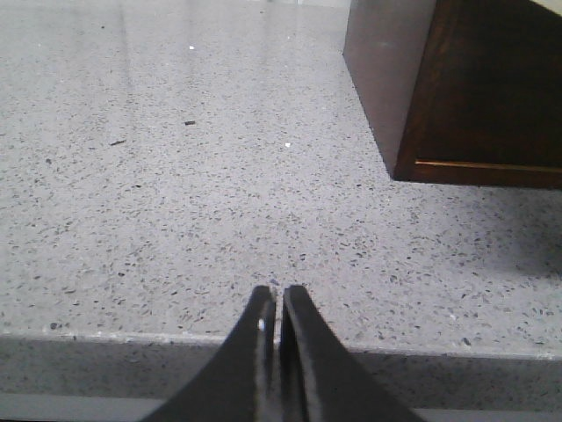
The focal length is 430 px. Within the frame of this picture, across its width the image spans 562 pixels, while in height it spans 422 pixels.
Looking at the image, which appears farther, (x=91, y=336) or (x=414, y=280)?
(x=414, y=280)

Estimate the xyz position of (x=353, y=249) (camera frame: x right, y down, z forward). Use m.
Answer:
(0.035, 0.027, 0.212)

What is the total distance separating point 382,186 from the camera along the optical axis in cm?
26.0

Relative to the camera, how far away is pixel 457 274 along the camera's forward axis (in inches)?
7.94

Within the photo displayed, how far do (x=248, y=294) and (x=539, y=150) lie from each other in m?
0.189

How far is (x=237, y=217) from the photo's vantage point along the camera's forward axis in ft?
0.747

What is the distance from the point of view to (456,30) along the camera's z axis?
0.216m

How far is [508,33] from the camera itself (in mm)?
216

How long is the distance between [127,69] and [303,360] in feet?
1.264

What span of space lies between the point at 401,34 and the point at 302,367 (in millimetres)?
235

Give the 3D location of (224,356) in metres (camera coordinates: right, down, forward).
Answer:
(-0.010, 0.029, 0.078)

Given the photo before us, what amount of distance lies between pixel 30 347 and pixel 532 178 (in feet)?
0.894

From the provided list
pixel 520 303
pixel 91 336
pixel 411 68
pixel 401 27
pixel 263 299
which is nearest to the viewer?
pixel 263 299

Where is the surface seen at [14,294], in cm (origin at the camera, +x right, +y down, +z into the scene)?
(-10.9, 4.1, 17.8)

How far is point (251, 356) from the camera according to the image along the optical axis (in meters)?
0.078

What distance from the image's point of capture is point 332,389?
69 millimetres

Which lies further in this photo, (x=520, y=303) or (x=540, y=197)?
(x=540, y=197)

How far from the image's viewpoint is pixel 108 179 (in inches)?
9.84

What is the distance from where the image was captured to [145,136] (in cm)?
29.5

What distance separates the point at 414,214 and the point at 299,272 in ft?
0.264

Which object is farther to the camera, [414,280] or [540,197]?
[540,197]

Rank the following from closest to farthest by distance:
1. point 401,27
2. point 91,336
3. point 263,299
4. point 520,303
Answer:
point 263,299
point 91,336
point 520,303
point 401,27

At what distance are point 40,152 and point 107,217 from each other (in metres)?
0.086
